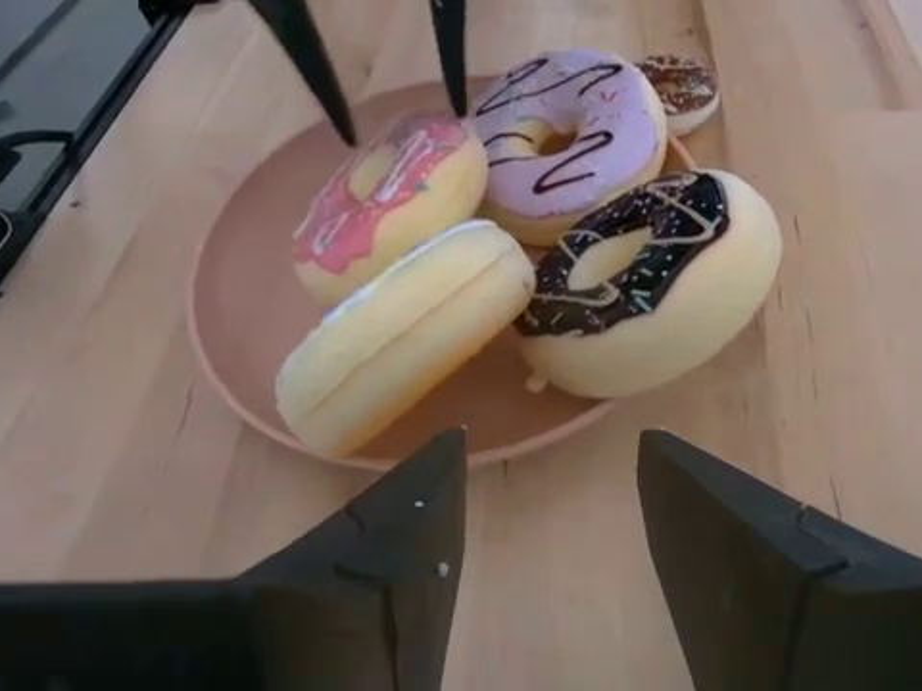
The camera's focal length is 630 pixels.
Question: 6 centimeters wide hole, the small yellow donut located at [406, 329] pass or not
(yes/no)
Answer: Yes

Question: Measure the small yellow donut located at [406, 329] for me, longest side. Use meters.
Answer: About 0.076 meters.

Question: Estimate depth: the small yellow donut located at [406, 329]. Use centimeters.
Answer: Maybe 14.3 centimeters.

